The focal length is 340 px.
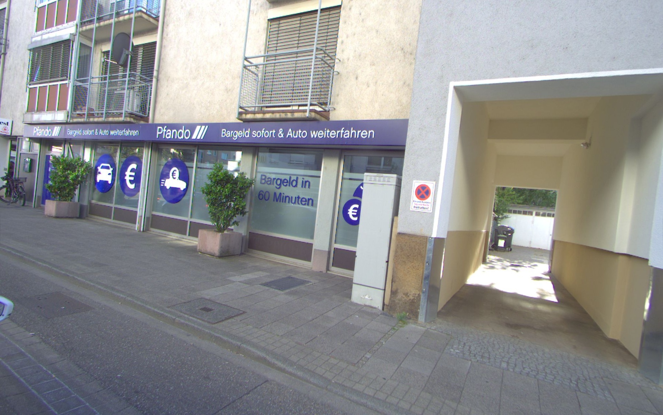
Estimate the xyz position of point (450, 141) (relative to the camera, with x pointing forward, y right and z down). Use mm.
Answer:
(4543, 1570, -961)

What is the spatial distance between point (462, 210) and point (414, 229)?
208 cm

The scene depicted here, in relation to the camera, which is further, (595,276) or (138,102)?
(138,102)

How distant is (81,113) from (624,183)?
1377cm

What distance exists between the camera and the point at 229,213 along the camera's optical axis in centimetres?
733

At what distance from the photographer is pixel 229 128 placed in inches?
301

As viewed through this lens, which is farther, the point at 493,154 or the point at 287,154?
the point at 493,154

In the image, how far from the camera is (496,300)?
6548 millimetres

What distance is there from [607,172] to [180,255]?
8273 mm

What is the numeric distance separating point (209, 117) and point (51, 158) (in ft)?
19.2

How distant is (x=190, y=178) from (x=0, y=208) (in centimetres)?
830

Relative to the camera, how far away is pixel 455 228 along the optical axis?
584 centimetres

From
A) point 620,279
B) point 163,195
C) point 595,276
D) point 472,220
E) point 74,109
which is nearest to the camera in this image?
point 620,279

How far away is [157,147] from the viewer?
9.66 meters

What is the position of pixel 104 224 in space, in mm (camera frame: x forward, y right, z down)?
(10571, -7089, 232)

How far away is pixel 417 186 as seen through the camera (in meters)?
4.67

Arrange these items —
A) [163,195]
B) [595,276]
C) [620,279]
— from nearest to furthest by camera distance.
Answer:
[620,279], [595,276], [163,195]

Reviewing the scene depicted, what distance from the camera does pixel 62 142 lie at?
12.2 metres

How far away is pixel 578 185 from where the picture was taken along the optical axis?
28.6 ft

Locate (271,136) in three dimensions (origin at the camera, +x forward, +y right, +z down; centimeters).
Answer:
(707, -128, -161)

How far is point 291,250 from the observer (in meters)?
7.38

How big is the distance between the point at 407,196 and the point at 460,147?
1258 mm

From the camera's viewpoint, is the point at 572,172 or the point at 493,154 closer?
the point at 572,172
